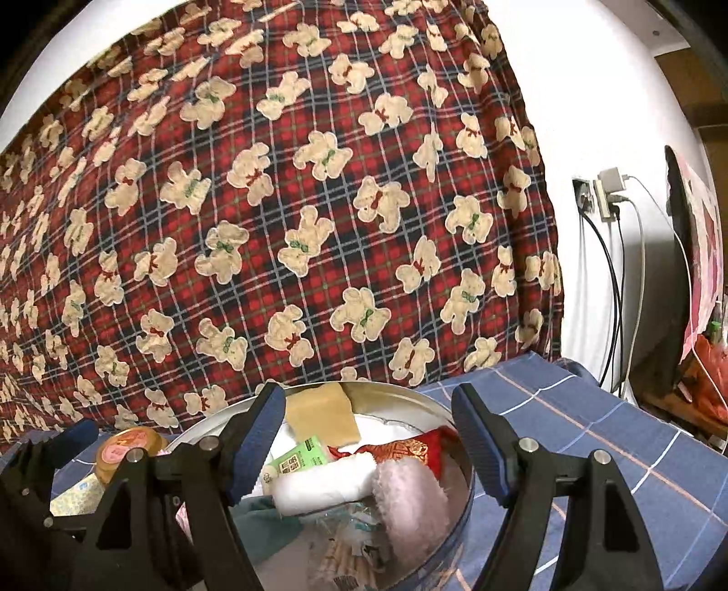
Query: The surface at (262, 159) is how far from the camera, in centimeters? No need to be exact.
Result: 29 cm
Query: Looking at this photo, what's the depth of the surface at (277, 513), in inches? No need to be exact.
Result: 6 in
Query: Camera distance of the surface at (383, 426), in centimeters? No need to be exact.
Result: 29 cm
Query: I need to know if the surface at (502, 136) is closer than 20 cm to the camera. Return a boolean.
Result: false
